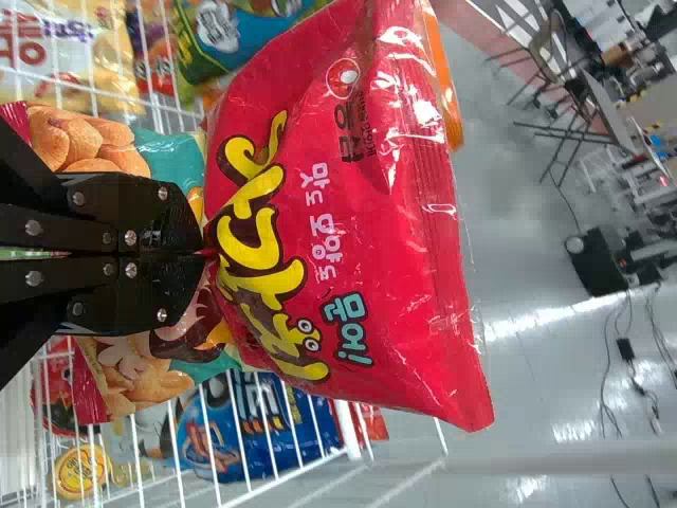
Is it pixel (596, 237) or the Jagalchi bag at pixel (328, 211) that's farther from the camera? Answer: pixel (596, 237)
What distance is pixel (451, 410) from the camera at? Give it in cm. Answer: 14.1
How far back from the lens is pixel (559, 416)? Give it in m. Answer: 2.730
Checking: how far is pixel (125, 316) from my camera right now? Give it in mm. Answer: 138
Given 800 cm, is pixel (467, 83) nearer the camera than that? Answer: Yes
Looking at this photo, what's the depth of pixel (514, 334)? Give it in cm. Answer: 275.6
